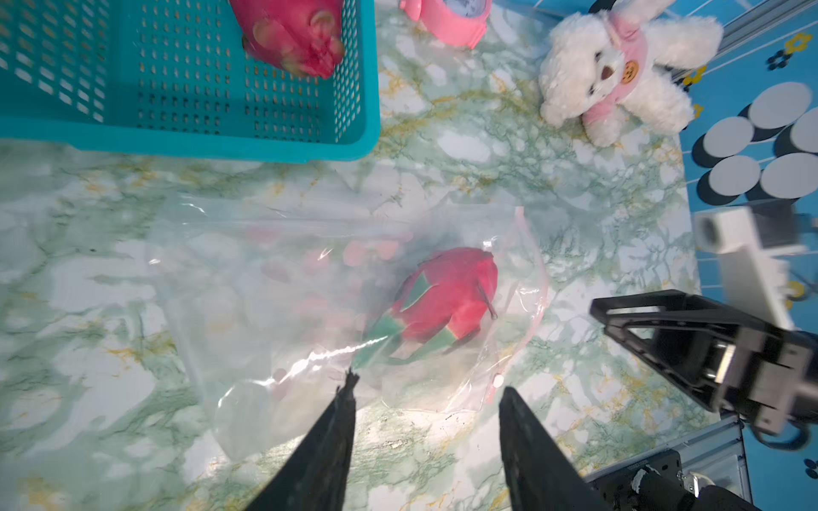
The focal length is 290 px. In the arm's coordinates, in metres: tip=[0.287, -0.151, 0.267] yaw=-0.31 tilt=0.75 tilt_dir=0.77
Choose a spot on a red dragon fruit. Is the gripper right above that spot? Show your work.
Red dragon fruit: at (444, 297)
Spot straight below the gripper: (333, 326)
Offset right in the picture ≈ 0.096 m
Offset up in the picture ≈ 0.030 m
Picture right, in the arm's axes = (cos(yaw), sin(yaw)) = (cos(-0.31), sin(-0.31)) = (0.952, -0.305)
Picture up, in the arm's axes = (-sin(yaw), cos(yaw)) = (0.305, 0.952)
Move = offset right × picture right + offset up × picture up = 0.096 × (0.952, -0.305) + 0.030 × (0.305, 0.952) = (0.101, -0.001) m
Goal = tip + move = (0.287, -0.151) + (0.101, -0.001) = (0.388, -0.152) m
Distance to move = √(0.101² + (-0.001)²) = 0.101 m
Lined up (within 0.02 m)? 0.101 ≥ 0.02, so no
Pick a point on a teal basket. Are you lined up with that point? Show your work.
Teal basket: at (137, 77)
Spot straight below the gripper: (333, 326)
Offset right in the picture ≈ -0.200 m
Offset up in the picture ≈ 0.235 m
Picture right, in the arm's axes = (cos(yaw), sin(yaw)) = (cos(-0.31), sin(-0.31)) = (0.952, -0.305)
Picture up, in the arm's axes = (-sin(yaw), cos(yaw)) = (0.305, 0.952)
Move = offset right × picture right + offset up × picture up = -0.200 × (0.952, -0.305) + 0.235 × (0.305, 0.952) = (-0.119, 0.285) m
Goal = tip + move = (0.287, -0.151) + (-0.119, 0.285) = (0.168, 0.134) m
Distance to move = √((-0.119)² + 0.285²) = 0.309 m
Lined up (within 0.02 m)? 0.309 ≥ 0.02, so no
